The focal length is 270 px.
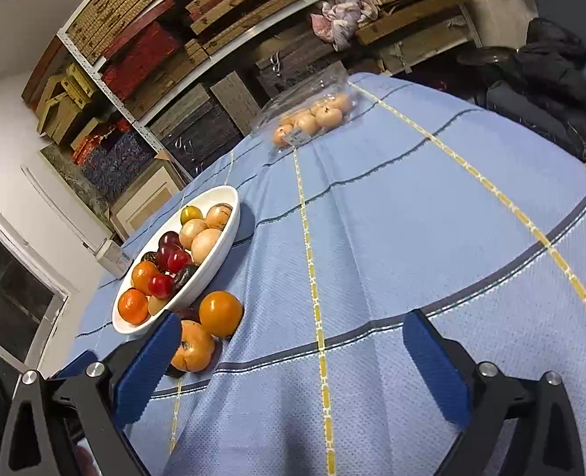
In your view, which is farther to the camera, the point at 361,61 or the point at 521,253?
the point at 361,61

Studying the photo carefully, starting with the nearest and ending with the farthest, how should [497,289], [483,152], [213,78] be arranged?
[497,289] < [483,152] < [213,78]

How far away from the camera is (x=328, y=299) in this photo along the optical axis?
190mm

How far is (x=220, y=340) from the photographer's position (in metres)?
0.224

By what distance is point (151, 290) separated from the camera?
0.883 feet

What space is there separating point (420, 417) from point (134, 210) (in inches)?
66.96

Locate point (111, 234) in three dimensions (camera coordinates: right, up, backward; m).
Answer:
(-1.213, 0.020, -1.522)

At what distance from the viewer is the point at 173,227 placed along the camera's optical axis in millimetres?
443

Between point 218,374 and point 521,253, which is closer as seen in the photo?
point 521,253

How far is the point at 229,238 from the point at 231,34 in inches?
47.73

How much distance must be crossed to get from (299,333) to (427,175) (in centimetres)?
16.6

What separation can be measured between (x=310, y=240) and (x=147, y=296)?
23.5cm

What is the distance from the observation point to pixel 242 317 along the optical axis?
0.218 meters

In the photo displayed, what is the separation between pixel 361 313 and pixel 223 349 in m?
0.125

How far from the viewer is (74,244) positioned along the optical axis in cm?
124.3

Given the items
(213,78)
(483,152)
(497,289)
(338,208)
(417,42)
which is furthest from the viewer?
(213,78)

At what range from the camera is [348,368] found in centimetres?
14.5

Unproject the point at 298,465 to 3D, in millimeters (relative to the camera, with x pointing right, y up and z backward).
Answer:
(3, -130, -114)

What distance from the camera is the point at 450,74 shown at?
3.486 ft

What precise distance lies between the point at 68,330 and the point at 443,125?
1703mm

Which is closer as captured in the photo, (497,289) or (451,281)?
(497,289)

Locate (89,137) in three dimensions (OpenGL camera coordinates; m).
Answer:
(-1.325, 0.654, -1.307)

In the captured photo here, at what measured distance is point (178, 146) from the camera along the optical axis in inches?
53.08
